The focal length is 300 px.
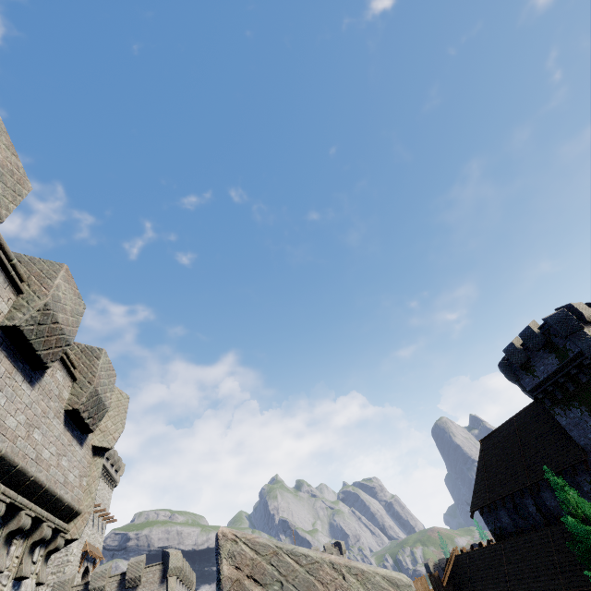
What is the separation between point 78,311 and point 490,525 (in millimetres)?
40910

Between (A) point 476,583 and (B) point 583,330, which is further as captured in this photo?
(A) point 476,583

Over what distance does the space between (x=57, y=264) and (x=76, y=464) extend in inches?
202

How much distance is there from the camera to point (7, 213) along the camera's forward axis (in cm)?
462

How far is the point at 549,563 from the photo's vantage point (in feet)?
72.4

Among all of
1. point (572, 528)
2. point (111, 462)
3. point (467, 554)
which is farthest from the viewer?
point (111, 462)

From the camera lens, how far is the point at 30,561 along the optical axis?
600cm

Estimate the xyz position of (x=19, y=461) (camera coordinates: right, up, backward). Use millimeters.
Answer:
(-4992, -3002, -5352)

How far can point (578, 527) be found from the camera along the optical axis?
53.9ft

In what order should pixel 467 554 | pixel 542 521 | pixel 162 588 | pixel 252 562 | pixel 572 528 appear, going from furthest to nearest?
pixel 467 554 → pixel 162 588 → pixel 542 521 → pixel 572 528 → pixel 252 562

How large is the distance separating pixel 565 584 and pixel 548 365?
48.9 feet

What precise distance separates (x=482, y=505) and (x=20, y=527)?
38.5 m

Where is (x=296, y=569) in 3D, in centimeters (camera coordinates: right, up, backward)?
(1, -175, -189)

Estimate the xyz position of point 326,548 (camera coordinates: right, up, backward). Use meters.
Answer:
(5.90, -48.16, -56.34)

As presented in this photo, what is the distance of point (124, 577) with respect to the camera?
27.7 meters

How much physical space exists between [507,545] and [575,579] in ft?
23.5

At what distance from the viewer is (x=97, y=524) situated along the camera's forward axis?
128 ft

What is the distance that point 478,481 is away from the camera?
32.0m

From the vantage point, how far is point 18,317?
5234 millimetres

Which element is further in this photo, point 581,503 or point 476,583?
point 476,583

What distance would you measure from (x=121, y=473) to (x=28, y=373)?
53.8m

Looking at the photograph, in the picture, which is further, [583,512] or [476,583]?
[476,583]

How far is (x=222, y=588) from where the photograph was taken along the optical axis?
1.79 meters
